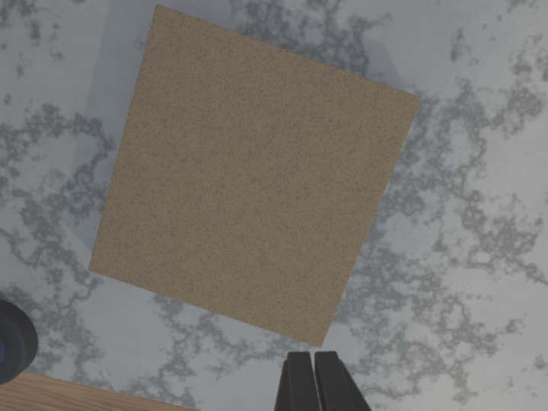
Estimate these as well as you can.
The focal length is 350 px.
Please verify whether the lens is less than 20 centimeters from the box at (x=247, y=176).
a: Yes
b: No
b
Please verify whether the lens is less than 13 centimeters from point (x=234, y=87).
a: Yes
b: No
b
Please verify whether the lens is less than 49 centimeters from point (x=385, y=186).
a: Yes
b: No
a
Please verify whether the lens is less than 10 centimeters from point (x=264, y=183).
a: Yes
b: No
b
Please verify whether the lens is less than 60 centimeters from point (x=11, y=82).
a: No
b: Yes
b
Please verify whether the lens is less than 16 centimeters from point (x=129, y=208).
a: No
b: Yes
a
